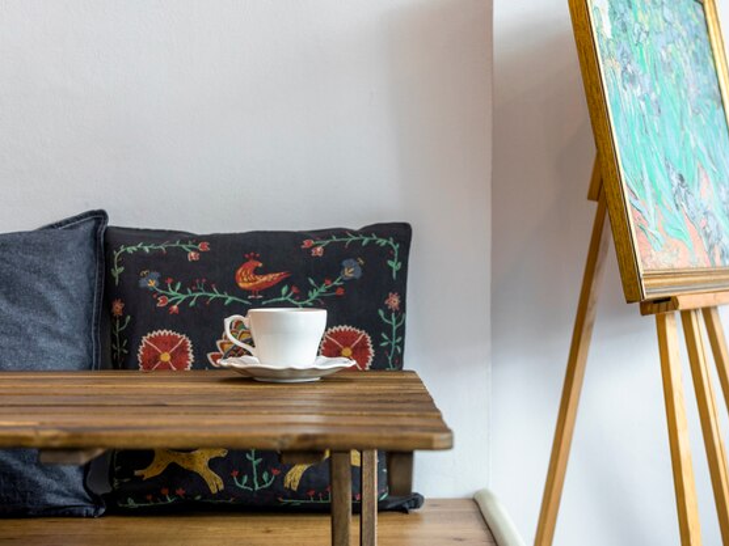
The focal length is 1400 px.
The distance from the camera to the embroidered black cushion @ 190,337 comes out to 2.0 m.
The distance from the camera to the white coffee cup comes out to 1.6 m.
The distance from the camera to the white saucer comes out to 1.6 m.
The distance from the camera to the spot at pixel 4,38 comes out to 2.2 m.
The distance from the camera to the spot at pixel 274,131 comes out to 2.2 m.
